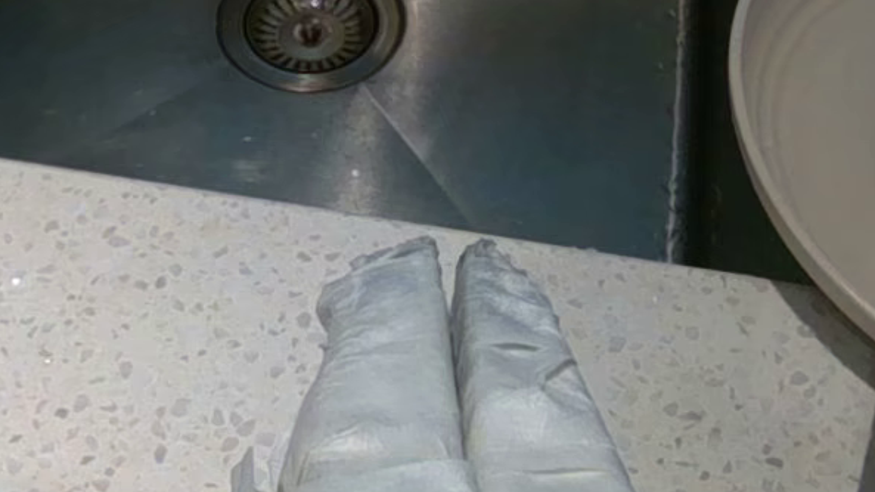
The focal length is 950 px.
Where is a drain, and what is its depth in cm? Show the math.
Pixel: (309, 22)
Edge pixels: (217, 22), (402, 22)
Size in pixels = 402 - 217 = 185 px
Physical size: about 11.7 cm
Distance from the camera = focal length * physical size / size in pixels = 950 * 11.7 / 185 = 60.1 cm
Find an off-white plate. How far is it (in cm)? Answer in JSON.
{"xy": [853, 5], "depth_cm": 28.6}
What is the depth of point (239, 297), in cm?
26.1
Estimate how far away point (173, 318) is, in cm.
25.9
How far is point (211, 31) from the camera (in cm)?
59.7
